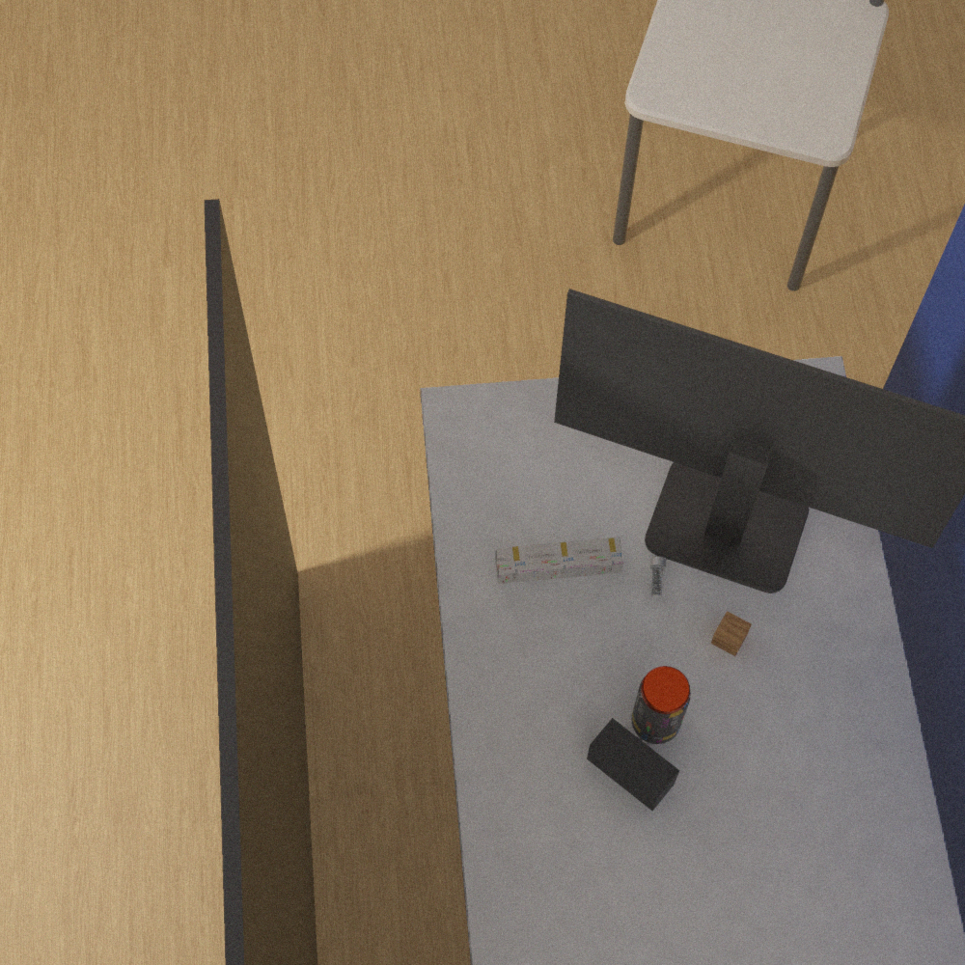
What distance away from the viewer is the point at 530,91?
3.894 metres

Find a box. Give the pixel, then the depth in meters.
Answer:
(632, 764), 2.407 meters

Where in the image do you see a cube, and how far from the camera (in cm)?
(730,633), 252.4 cm

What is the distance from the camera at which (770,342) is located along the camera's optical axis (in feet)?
11.858

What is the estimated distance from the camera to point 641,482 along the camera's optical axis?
2.675m

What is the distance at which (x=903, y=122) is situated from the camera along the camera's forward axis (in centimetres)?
386.8

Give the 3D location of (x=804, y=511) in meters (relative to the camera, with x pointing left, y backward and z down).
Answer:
(-0.486, -2.645, 0.044)

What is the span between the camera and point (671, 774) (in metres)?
2.402

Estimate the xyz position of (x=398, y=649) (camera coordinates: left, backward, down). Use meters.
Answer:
(0.160, -3.306, 0.316)

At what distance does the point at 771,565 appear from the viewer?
8.547ft

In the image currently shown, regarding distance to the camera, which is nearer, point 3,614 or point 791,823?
point 791,823

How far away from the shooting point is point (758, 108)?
330.6 centimetres

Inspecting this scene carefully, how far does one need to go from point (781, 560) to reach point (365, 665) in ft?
3.216

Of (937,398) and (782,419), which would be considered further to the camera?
(937,398)

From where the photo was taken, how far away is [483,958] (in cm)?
235.6

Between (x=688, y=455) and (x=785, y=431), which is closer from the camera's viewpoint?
(x=785, y=431)

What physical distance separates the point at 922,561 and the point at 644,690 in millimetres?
638

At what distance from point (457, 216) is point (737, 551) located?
1.383m

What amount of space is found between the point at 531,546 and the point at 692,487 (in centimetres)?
27.2
